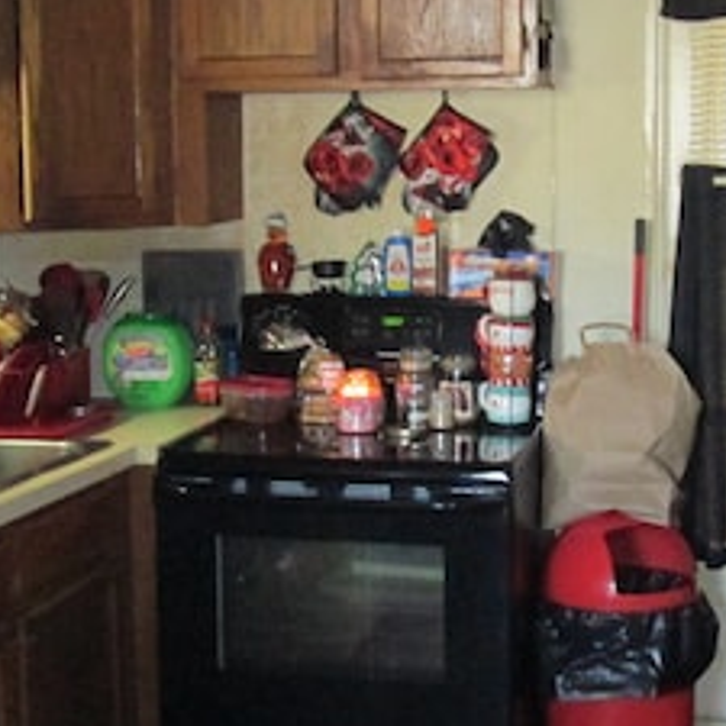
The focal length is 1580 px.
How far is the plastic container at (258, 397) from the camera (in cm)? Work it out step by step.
Edges: (220, 397), (296, 403)
Physical span: about 17.6 cm
Apparent span = sqrt((296 - 220)^2 + (403 - 397)^2) = 76 px
Depth = focal length * physical span / apparent span = 1580 * 17.6 / 76 = 365.9 cm
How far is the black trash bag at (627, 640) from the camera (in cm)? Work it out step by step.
Edges: (538, 654), (718, 644)
Physical span: about 37.9 cm
Apparent span = sqrt((718 - 538)^2 + (654 - 644)^2) = 180 px
Depth = focal length * physical span / apparent span = 1580 * 37.9 / 180 = 332.7 cm
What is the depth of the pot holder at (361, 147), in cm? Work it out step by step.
Edges: (387, 117), (319, 211)
Physical span: about 28.5 cm
Apparent span = sqrt((387 - 319)^2 + (211 - 117)^2) = 116 px
Depth = focal length * physical span / apparent span = 1580 * 28.5 / 116 = 388.2 cm
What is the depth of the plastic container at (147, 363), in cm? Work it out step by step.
Edges: (147, 313), (147, 412)
Physical span: about 24.0 cm
Apparent span = 412 - 313 = 99 px
Depth = focal length * physical span / apparent span = 1580 * 24.0 / 99 = 383.0 cm
